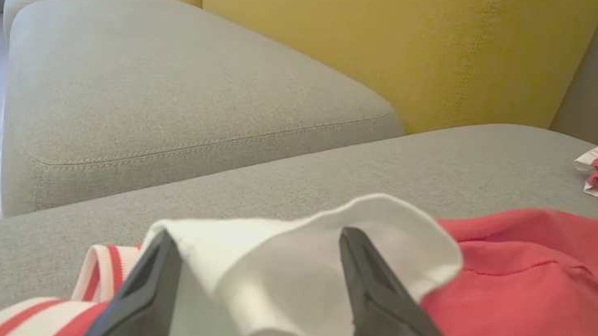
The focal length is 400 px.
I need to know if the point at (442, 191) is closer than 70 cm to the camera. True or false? True
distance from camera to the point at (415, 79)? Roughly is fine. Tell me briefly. Estimated at 67 cm.
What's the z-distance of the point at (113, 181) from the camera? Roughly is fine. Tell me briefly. Approximately 40 cm.
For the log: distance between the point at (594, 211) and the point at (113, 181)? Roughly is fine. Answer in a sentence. The distance is about 43 cm.
